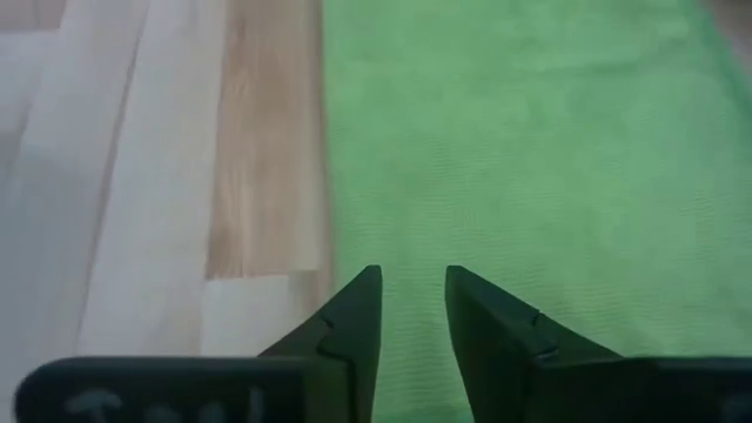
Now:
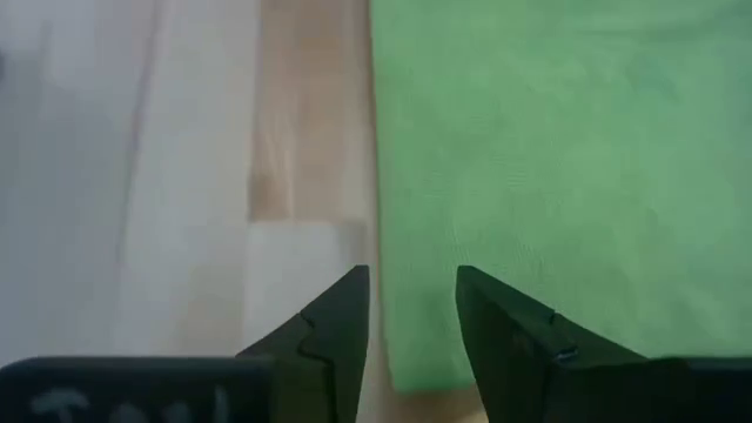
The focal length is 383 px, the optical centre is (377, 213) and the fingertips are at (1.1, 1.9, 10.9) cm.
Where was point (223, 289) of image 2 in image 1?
[180, 339]
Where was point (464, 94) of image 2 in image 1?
[413, 138]
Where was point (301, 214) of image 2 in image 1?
[256, 269]
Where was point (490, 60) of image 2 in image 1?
[437, 104]
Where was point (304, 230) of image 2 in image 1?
[259, 284]
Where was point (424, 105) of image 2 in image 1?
[375, 150]
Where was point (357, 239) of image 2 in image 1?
[310, 288]
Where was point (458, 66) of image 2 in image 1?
[407, 112]
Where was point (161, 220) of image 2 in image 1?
[123, 282]
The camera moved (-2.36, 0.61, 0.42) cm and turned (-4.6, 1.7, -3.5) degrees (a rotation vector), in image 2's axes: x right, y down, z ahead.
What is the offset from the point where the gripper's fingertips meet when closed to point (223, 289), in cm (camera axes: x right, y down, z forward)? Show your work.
In image 1: (180, 339)
Lens distortion: small
Without the rotation = (180, 339) rotated by (4.6, -1.7, 3.5) degrees = (163, 295)
Shift in x = 163 − 223 = -60 px
Pixels from centre = 163 − 377 = -214 px
Depth = (focal length × move right − pixels from centre × move ahead) ÷ shift = (383 × (-2.36) − (-214) × 0.42) ÷ (-60) = (-903.88 − (-89.88)) ÷ (-60) = -814 ÷ (-60) = 13.6 cm
Right of the camera = (x − centre x) × depth ÷ focal length = (223 − 377) × 13.6 ÷ 383 = -5.5 cm
Down from the camera = (y − centre y) × depth ÷ focal length = (289 − 213) × 13.6 ÷ 383 = 2.7 cm
From the fingertips = (right, down, depth) − fingertips = (-5.5, 2.7, 13.6) − (1.1, 1.9, 10.9) = (-6.6, 0.8, 2.7) cm
Between the fingers? no
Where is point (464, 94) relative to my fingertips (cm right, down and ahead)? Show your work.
In image 1: (413, 138)
Lens distortion: small
Without the rotation = (413, 138) rotated by (4.6, -1.7, 3.5) degrees = (408, 108)
Shift in x = 408 − 464 = -56 px
Pixels from centre = 408 − 377 = 31 px
Depth = (focal length × move right − pixels from centre × move ahead) ÷ shift = (383 × (-2.36) − 31 × 0.42) ÷ (-56) = (-903.88 − 13.02) ÷ (-56) = -916.9 ÷ (-56) = 16.4 cm
Right of the camera = (x − centre x) × depth ÷ focal length = (464 − 377) × 16.4 ÷ 383 = 3.7 cm
Down from the camera = (y − centre y) × depth ÷ focal length = (94 − 213) × 16.4 ÷ 383 = -5.1 cm
From the fingertips = (right, down, depth) − fingertips = (3.7, -5.1, 16.4) − (1.1, 1.9, 10.9) = (2.6, -7.0, 5.5) cm
Between the fingers? no
